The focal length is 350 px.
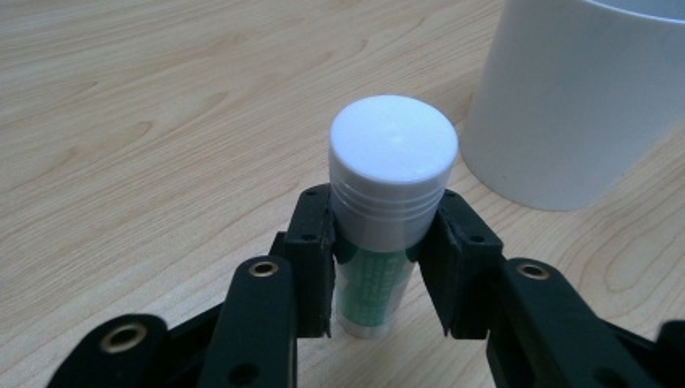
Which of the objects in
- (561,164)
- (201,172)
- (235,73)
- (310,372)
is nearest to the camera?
(310,372)

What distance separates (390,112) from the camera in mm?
79

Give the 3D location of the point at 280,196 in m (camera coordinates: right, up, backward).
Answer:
(-0.032, -0.001, -0.181)

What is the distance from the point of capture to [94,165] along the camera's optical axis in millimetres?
192

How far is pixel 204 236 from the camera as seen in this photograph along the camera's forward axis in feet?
0.545

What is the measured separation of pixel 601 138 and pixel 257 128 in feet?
0.565

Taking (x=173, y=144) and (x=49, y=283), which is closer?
(x=49, y=283)

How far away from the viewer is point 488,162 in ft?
0.587

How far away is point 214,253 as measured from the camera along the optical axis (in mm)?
161

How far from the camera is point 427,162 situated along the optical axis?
0.070 meters

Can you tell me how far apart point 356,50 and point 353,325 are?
206 mm

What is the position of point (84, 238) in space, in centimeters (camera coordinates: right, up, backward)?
(-12.2, -2.1, -16.4)

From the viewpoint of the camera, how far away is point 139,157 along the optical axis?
19.7 cm

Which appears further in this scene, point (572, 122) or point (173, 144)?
point (173, 144)

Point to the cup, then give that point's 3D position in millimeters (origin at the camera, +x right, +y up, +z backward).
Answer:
[585,97], at (91, 36, -130)

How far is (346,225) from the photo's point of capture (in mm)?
83

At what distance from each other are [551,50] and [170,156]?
0.190 metres

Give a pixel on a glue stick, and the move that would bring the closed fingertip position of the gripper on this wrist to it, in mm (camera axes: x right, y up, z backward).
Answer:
(393,201), offset (1, 6, 42)

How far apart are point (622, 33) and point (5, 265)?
257mm
